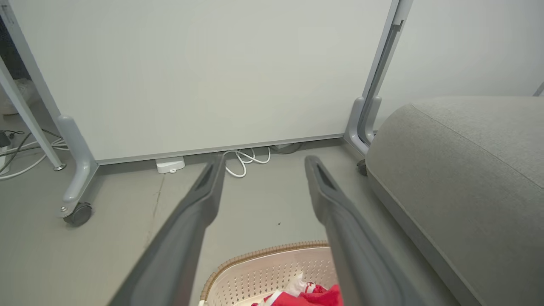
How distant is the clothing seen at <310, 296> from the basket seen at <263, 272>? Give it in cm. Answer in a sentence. The distance from the basket seen at <263, 272> to the clothing seen at <310, 296> is 9.5 centimetres.
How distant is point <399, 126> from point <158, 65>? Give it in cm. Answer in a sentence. The distance from point <158, 65> to point <399, 126> is 65.0 centimetres.
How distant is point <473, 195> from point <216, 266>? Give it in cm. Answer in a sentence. The distance from point <216, 266> to point <473, 195> is 54.9 centimetres.
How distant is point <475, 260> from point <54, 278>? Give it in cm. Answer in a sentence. The distance from point <54, 278> to point <475, 260> is 87.6 centimetres.
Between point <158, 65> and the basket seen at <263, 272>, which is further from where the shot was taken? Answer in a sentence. Of the two, the basket seen at <263, 272> and point <158, 65>, the farther is point <158, 65>.
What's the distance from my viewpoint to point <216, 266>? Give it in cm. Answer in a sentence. The range from the camera to point <216, 266> is 49.1 centimetres.
